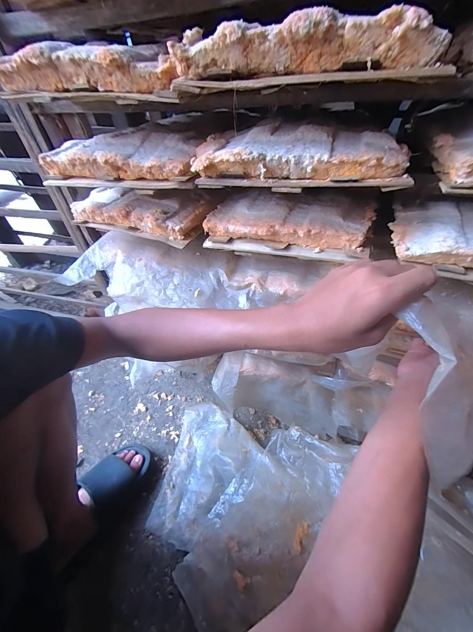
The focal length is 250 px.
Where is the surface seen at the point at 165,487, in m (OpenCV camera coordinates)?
(-0.162, 0.392, 0.567)

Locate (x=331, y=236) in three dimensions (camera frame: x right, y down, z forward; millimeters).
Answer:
(118, -99, 307)

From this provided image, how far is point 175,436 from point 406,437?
565mm

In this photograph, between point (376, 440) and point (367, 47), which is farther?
point (376, 440)

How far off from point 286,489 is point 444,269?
45.9 centimetres

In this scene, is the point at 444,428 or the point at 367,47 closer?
the point at 367,47

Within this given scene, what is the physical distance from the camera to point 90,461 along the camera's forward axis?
0.632m

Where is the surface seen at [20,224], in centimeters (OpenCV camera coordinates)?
(-120.5, -50.9, 138.3)

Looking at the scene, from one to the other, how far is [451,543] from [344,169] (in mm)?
572

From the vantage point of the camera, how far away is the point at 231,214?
36.5 cm

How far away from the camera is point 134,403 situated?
725mm

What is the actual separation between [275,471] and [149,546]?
29.3 centimetres

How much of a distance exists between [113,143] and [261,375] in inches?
19.30

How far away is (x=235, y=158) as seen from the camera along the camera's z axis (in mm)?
259

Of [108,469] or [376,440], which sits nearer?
[376,440]

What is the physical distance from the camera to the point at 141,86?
0.883 feet

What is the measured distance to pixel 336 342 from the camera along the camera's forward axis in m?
0.201

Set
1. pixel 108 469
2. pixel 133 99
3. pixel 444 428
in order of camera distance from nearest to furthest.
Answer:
pixel 444 428 → pixel 133 99 → pixel 108 469

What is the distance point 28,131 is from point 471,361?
76.6 centimetres

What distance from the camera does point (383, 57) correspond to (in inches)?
7.46

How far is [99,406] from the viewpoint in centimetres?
73.5

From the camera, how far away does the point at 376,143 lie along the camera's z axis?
0.258 meters

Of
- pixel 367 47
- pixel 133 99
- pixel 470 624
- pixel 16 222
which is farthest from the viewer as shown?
pixel 16 222
